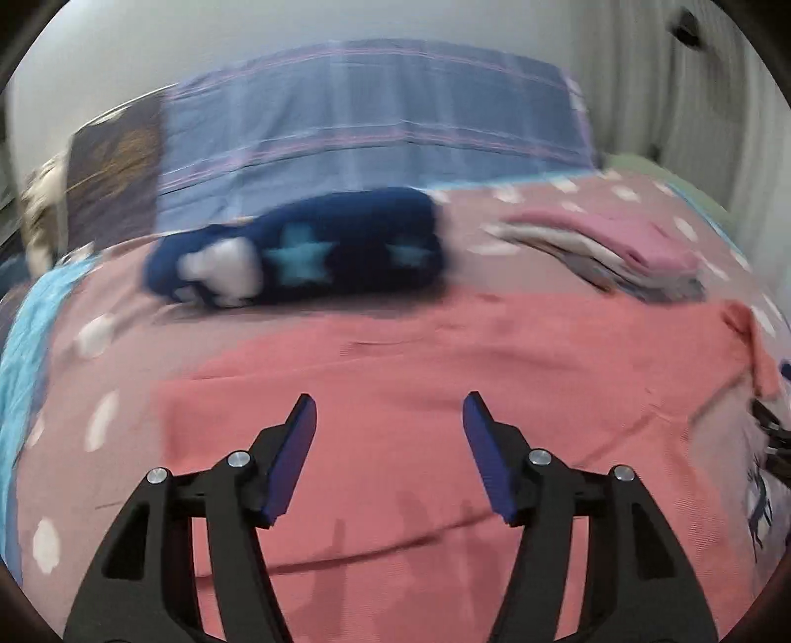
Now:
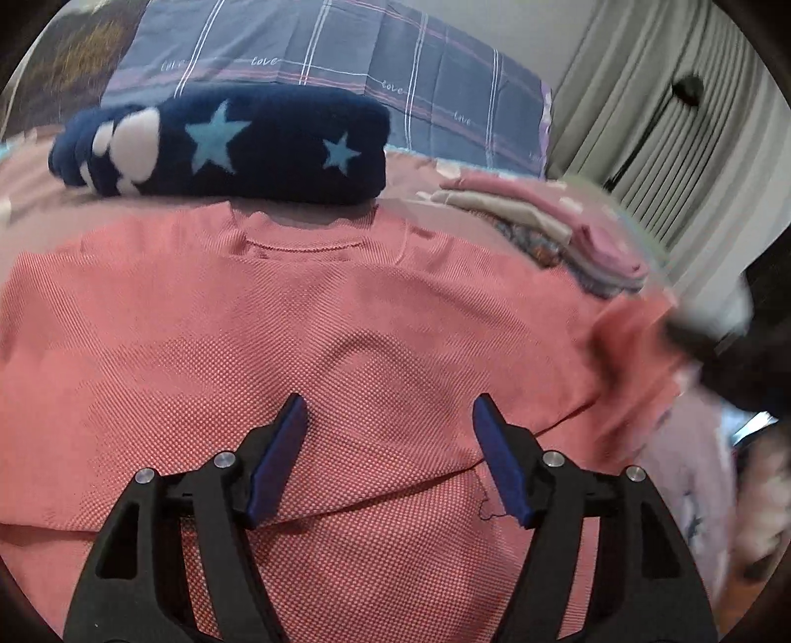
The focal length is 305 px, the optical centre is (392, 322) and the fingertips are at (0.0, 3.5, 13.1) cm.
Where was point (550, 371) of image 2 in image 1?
[609, 400]
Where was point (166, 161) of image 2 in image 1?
[270, 283]
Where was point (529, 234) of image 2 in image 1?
[585, 262]
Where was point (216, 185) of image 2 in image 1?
[317, 293]
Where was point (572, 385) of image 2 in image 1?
[629, 408]
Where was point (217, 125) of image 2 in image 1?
[304, 247]
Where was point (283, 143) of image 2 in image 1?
[364, 254]
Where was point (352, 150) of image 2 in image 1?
[411, 248]
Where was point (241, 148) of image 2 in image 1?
[330, 264]
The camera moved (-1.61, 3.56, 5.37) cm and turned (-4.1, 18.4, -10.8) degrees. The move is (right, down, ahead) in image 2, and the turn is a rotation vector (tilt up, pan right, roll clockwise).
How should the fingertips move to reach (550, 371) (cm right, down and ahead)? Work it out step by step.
Same point in image 1: (609, 400)
Lens distortion: too large to triangulate
Depth by eye ~ 17.3 cm
Right of the camera ~ 10.0 cm
Down from the camera ~ 3.1 cm
Offset = (right, down, depth) - fingertips = (10.0, 3.1, 17.3) - (0.0, 3.5, 13.1) = (10.0, -0.4, 4.2) cm
If I closed now, would that point be between the fingertips? no
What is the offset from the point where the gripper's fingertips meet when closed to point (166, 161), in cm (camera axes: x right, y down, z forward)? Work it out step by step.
Same point in image 1: (270, 283)
Lens distortion: too large to triangulate
Depth by eye ~ 15.4 cm
Right of the camera ~ -16.7 cm
Down from the camera ~ -11.8 cm
Offset = (right, down, depth) - fingertips = (-16.7, -11.8, 15.4) - (0.0, 3.5, 13.1) = (-16.7, -15.3, 2.3) cm
If I closed now, would that point be between the fingertips? no
